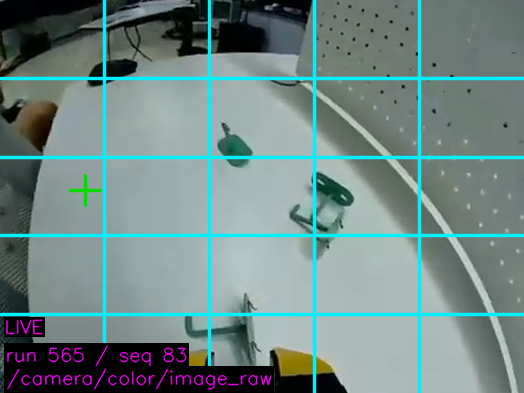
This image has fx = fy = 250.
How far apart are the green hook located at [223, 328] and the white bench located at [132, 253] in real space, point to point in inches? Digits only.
3.4
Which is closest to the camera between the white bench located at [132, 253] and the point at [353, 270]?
white bench located at [132, 253]
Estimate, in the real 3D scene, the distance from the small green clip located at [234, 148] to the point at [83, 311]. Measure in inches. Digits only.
7.6
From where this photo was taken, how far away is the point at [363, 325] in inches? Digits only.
5.9
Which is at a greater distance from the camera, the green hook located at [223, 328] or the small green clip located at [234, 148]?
small green clip
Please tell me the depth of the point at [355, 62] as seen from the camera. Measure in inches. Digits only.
12.0
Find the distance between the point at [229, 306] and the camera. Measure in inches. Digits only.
5.7
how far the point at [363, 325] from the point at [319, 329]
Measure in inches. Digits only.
1.5
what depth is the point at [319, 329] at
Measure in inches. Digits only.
5.7
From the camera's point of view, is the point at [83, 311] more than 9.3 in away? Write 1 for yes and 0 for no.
0
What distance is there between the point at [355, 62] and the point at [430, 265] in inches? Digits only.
11.3
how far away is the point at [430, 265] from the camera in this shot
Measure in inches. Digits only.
7.9
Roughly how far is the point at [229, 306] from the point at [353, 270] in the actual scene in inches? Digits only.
4.0
